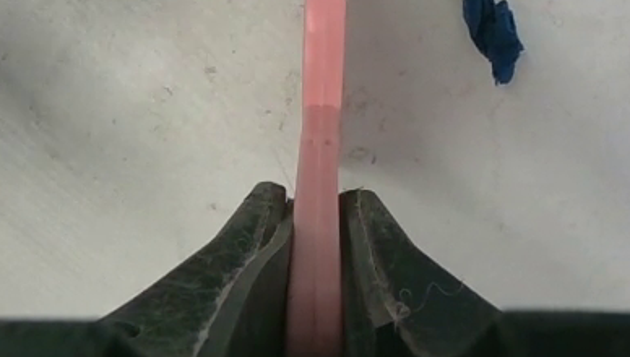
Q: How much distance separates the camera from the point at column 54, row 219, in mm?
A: About 326 millimetres.
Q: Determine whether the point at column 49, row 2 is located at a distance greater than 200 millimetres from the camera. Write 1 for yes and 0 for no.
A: 1
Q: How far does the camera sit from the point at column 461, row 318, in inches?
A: Approximately 3.1 inches.
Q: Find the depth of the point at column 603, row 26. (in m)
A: Somewhere near 0.270 metres.
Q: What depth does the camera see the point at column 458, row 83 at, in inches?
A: About 11.2 inches.
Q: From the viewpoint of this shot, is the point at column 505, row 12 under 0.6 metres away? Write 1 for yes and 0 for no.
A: 1
